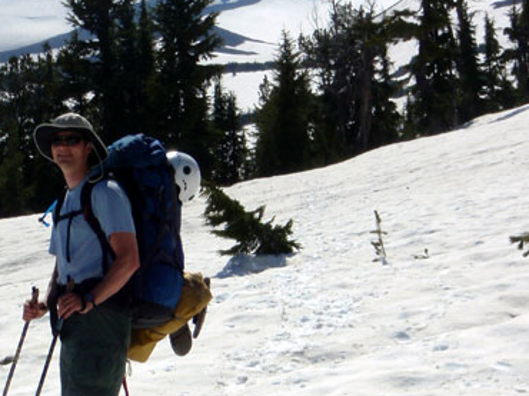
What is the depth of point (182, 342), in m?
4.629
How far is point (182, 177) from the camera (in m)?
4.730
